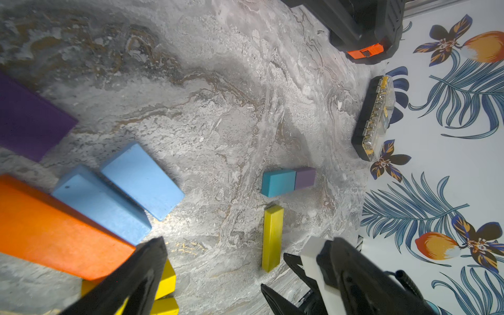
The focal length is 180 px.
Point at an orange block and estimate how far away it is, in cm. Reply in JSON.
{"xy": [48, 235], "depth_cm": 10.6}
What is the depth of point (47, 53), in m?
0.11
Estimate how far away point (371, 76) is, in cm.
47.5
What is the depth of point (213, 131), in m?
0.19
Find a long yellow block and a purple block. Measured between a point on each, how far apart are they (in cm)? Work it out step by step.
Long yellow block: pixel (273, 213), depth ≈ 25.1 cm
Purple block: pixel (305, 173), depth ≈ 29.0 cm
Difference across the image ≈ 7.6 cm
Depth difference = 29.0 - 25.1 = 3.9 cm
Total distance = √(difference across the image² + depth difference²) = √(7.6² + 3.9²) = 8.5 cm
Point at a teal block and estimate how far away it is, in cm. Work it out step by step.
Pixel: (279, 180)
Edge pixels: (277, 170), (280, 194)
Size in pixels = √((280 - 277)² + (194 - 170)²) = 24 px
Physical size ≈ 3.4 cm
Depth = focal length · physical size / size in pixels = 180 · 3.4 / 24 = 25.5 cm
